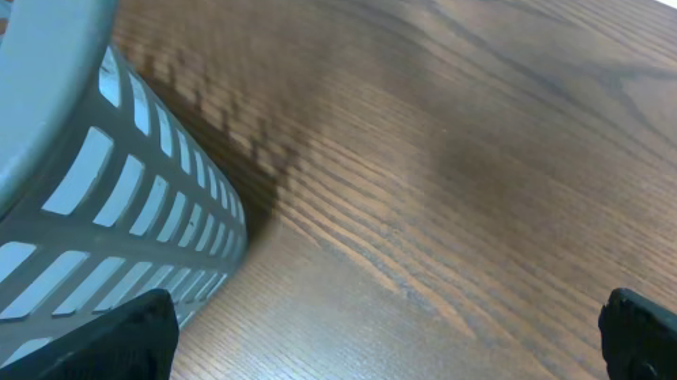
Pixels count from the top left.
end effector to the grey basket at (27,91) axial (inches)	1.1
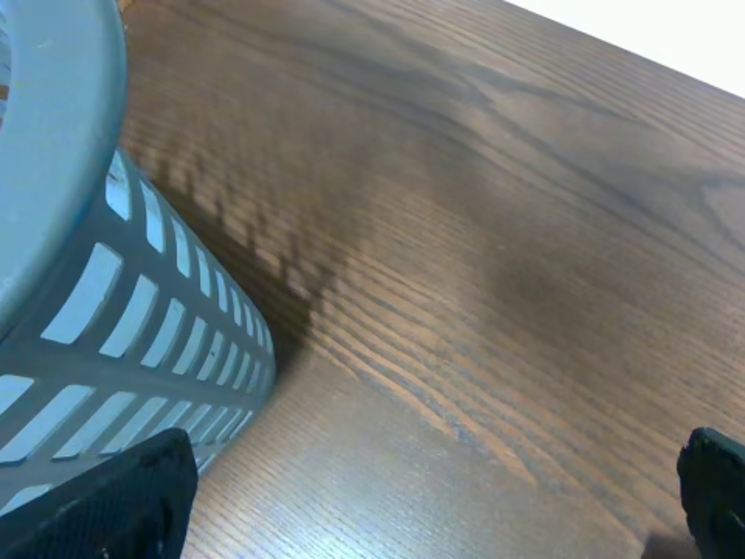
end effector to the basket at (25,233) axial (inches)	0.9
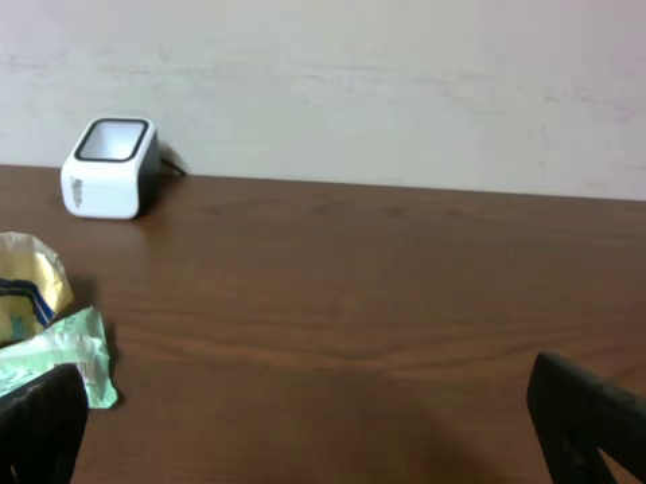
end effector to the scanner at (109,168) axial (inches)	15.4
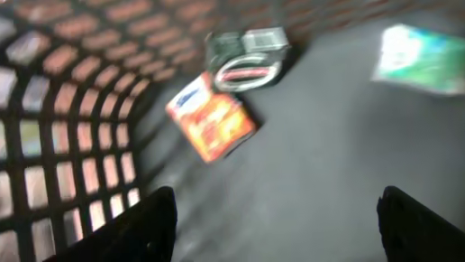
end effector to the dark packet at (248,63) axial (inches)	7.0
